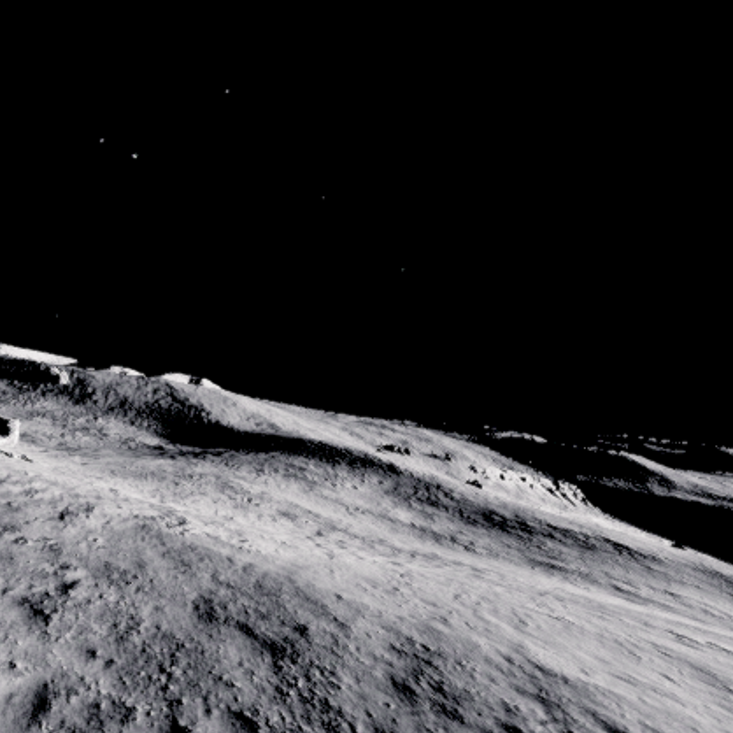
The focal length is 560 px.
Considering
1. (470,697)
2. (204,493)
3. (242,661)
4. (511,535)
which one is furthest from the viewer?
(511,535)

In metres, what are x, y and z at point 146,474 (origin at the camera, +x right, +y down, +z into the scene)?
(-17.47, 8.80, 42.70)

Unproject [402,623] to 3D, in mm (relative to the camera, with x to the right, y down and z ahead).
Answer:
(753, 5888, 12583)

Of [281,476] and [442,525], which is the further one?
[281,476]

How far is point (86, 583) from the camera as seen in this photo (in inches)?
422

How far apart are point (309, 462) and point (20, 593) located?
228ft

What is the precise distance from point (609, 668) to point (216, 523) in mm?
13210

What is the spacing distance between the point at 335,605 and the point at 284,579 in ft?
5.26

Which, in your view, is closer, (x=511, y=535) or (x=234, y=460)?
(x=511, y=535)

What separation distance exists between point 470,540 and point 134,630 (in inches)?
1879

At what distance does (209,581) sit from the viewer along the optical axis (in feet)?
40.7

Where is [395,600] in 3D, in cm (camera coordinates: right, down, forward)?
(68, 616, 1444)

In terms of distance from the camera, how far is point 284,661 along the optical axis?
31.8 ft

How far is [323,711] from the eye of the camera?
8542mm

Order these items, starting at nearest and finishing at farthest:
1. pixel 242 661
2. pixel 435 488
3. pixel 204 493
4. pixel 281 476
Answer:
1. pixel 242 661
2. pixel 204 493
3. pixel 281 476
4. pixel 435 488

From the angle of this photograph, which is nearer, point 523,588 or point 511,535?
point 523,588

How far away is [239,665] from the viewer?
30.2ft

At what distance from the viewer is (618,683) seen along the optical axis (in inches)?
484

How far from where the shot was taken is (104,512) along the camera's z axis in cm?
1542

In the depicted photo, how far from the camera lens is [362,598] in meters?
13.6

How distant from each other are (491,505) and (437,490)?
753 cm

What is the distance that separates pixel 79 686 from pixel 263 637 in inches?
138

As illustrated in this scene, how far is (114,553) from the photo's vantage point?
12673 millimetres
